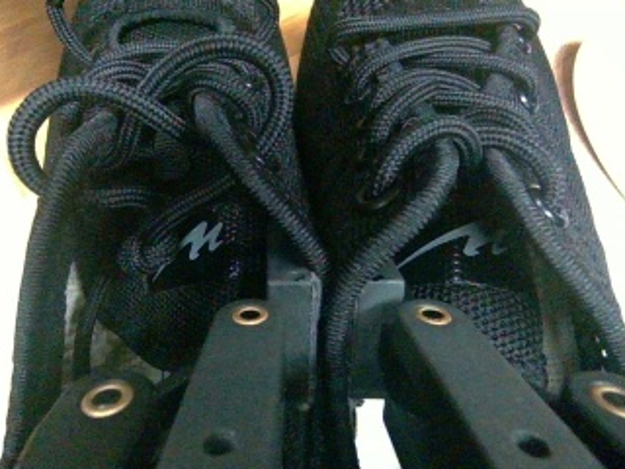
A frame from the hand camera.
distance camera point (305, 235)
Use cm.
Around 8.4 centimeters
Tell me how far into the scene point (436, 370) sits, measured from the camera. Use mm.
Around 62 millimeters
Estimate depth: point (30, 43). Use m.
Around 0.223 meters
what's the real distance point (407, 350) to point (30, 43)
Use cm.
Around 26.3 centimeters
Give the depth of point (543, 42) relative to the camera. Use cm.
Around 27.2 centimeters
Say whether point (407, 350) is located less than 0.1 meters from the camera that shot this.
Yes
